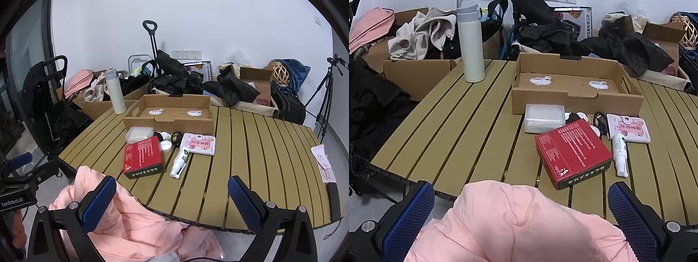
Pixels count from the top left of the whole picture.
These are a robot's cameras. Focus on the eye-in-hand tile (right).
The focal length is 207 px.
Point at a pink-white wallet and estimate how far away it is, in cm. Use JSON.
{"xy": [629, 127], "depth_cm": 42.0}
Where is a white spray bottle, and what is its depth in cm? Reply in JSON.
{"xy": [620, 154], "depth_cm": 35.1}
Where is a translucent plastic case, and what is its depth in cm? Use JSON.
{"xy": [543, 118], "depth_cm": 41.2}
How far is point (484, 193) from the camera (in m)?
0.243
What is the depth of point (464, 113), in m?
0.482
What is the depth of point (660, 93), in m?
0.575
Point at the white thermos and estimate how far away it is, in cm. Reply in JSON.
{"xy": [470, 44], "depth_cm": 51.8}
